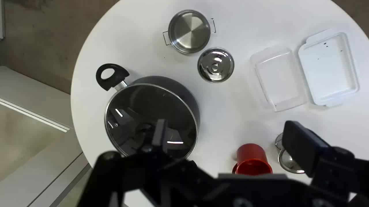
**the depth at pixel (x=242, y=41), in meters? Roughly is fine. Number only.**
0.51

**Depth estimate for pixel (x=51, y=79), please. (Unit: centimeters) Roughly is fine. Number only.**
160

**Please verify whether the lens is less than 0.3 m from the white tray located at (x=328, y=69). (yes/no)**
No.

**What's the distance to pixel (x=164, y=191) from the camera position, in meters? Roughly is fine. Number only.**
0.10

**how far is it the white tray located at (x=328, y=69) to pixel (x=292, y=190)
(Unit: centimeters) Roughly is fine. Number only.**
51

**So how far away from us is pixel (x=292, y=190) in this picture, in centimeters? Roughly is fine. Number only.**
9

